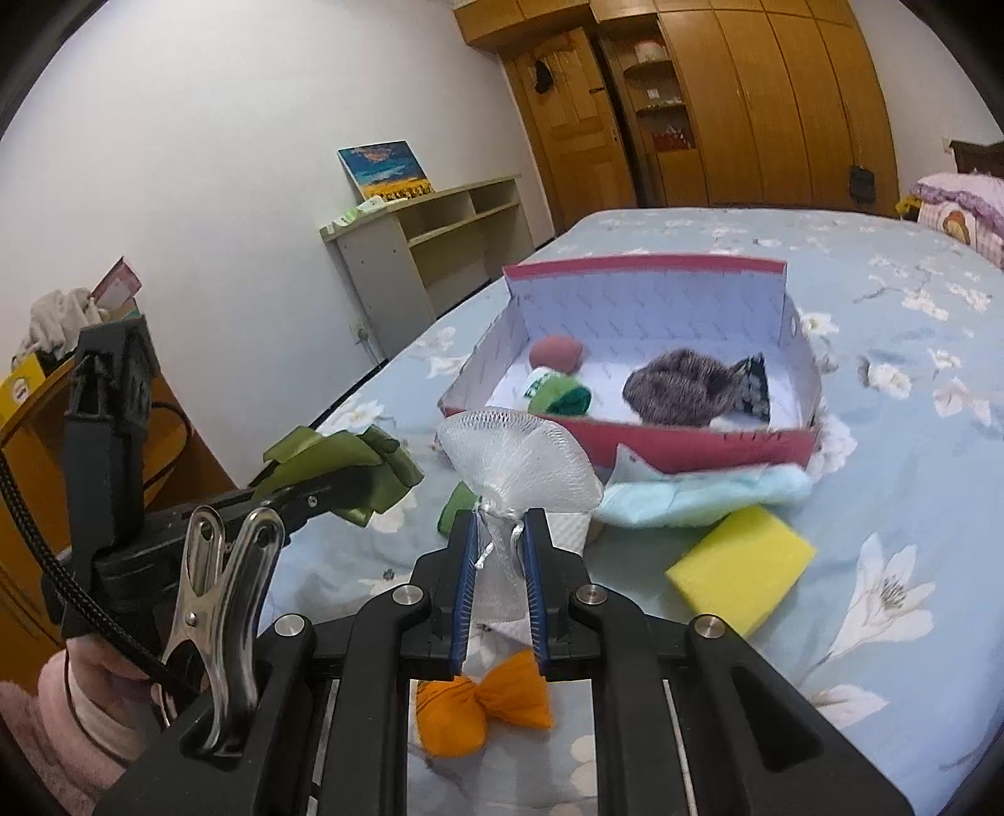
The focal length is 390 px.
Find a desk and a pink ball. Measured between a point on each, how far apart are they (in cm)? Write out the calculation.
Desk: at (433, 252), depth ≈ 189.7 cm
Pink ball: at (556, 352), depth ≈ 33.7 cm
Offset in the image plane ≈ 94.0 cm
Depth offset = 189.7 - 33.7 = 156.0 cm
Total distance = √(offset in the image plane² + depth offset²) = √(94.0² + 156.0²) = 182.1 cm
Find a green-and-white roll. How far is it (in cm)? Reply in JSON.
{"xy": [556, 393], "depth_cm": 29.1}
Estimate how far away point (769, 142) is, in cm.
159.1
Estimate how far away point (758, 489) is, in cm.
16.7
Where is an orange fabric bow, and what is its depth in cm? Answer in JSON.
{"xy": [480, 713], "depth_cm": 14.5}
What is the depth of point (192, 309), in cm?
97.1
